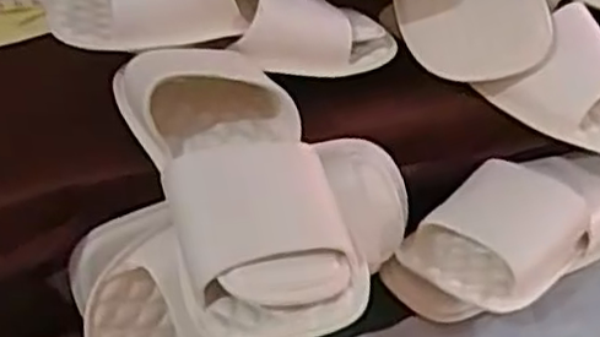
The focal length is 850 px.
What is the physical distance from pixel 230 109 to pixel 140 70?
0.08 meters

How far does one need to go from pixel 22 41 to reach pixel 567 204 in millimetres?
412

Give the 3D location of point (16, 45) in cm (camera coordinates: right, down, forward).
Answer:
(-21.7, -9.4, 64.4)

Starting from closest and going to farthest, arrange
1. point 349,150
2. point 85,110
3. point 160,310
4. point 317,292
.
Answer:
1. point 317,292
2. point 160,310
3. point 349,150
4. point 85,110

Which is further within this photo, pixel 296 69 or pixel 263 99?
pixel 296 69

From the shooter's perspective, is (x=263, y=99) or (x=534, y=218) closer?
(x=263, y=99)

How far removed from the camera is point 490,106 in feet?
2.01

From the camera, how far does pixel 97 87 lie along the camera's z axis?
629 mm

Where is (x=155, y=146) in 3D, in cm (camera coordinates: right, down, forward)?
(-8.5, -1.3, 49.5)

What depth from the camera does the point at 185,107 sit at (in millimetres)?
535

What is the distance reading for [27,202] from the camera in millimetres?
506

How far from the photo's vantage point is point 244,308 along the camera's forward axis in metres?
0.44

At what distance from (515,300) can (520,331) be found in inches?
1.18

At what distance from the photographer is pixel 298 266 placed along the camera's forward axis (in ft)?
1.46

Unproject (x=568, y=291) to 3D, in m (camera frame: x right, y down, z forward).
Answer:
(0.191, 0.088, 0.614)

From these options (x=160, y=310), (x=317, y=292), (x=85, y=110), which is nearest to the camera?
(x=317, y=292)

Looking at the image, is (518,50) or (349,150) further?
(518,50)

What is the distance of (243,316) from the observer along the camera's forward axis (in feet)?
1.44

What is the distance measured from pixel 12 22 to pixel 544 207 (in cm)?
41.3

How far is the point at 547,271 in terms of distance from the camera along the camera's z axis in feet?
1.88

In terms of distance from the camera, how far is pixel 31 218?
499 mm

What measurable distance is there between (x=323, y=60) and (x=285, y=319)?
0.22 meters

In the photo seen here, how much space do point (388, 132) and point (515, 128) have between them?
9.2cm
